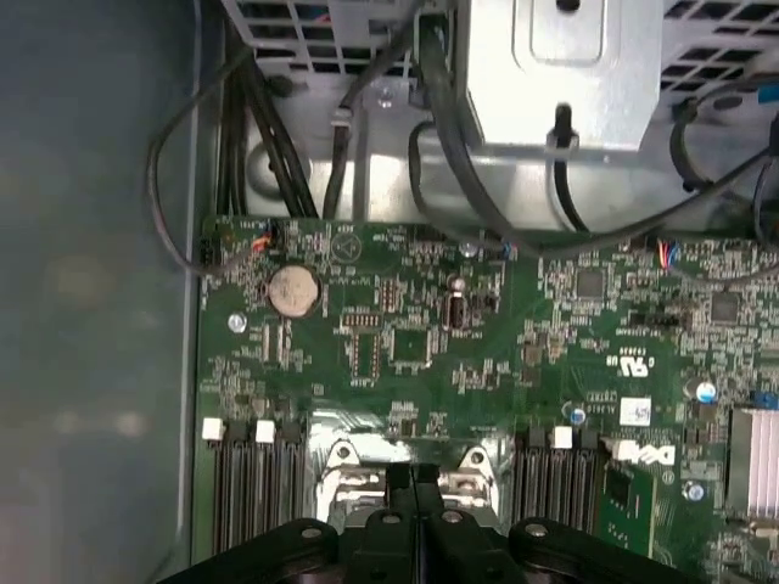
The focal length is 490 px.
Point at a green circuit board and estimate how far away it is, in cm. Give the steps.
Position in the image: (407, 343)
Edge pixels: (197, 387), (741, 408)
Size in the image = √((741 − 197)² + (408 − 387)²) = 544 px
True size ≈ 22.7 cm
Distance = focal length × true size ÷ size in the image = 490 × 22.7 ÷ 544 = 20.4 cm
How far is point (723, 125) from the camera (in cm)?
21.6
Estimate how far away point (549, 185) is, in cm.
21.4
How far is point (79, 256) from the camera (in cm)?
12.1
